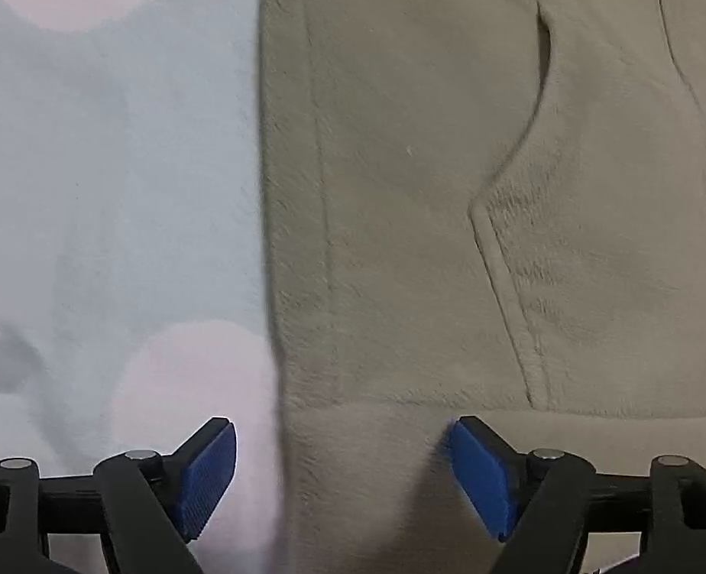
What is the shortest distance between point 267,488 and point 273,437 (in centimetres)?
1.7

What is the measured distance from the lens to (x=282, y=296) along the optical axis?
0.615 ft

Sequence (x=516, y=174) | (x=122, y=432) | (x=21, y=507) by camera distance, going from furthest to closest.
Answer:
(x=516, y=174) > (x=122, y=432) > (x=21, y=507)

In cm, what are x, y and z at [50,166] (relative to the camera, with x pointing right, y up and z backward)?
(-9.9, 4.0, -16.5)

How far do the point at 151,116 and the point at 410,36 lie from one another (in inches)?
4.40

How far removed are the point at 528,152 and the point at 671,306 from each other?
99mm

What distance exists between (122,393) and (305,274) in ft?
0.235

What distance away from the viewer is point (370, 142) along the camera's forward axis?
0.680 ft

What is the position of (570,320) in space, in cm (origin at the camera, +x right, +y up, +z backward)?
(8.4, -1.3, -21.1)

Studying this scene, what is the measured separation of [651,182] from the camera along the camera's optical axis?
259 mm

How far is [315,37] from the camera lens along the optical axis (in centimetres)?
20.8

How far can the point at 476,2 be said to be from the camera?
0.780 feet

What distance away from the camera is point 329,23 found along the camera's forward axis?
0.211 metres

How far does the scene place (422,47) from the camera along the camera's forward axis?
223 millimetres

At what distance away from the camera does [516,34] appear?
9.52 inches

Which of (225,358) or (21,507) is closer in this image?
(21,507)

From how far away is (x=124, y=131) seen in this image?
0.579ft

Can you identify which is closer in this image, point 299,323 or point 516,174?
point 299,323

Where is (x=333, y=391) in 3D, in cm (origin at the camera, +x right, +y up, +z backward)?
(-0.6, -3.4, -18.5)

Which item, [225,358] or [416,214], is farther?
[416,214]

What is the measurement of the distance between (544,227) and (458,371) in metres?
0.073

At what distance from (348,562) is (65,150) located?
0.166 meters

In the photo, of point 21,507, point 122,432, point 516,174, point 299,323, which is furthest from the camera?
point 516,174
